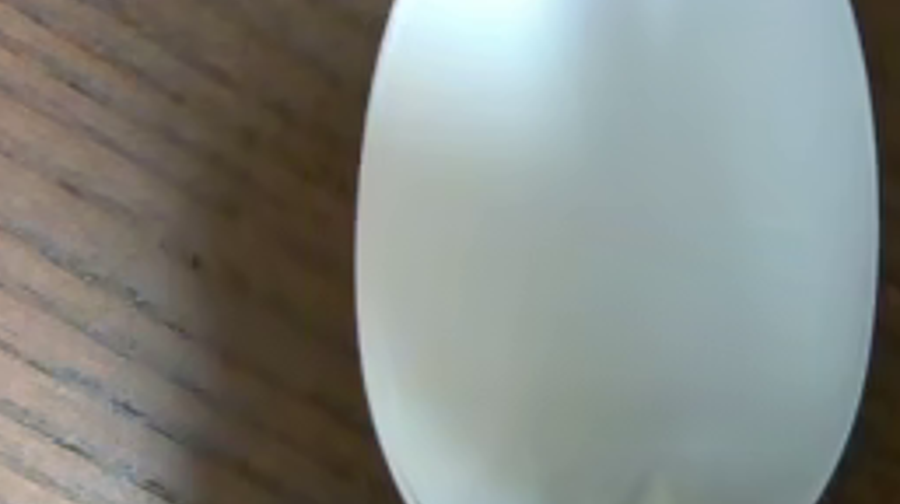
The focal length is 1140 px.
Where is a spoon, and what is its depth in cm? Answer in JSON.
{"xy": [621, 211], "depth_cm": 8.2}
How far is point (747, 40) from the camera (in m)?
0.080
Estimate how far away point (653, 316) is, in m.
0.085
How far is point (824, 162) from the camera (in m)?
0.082
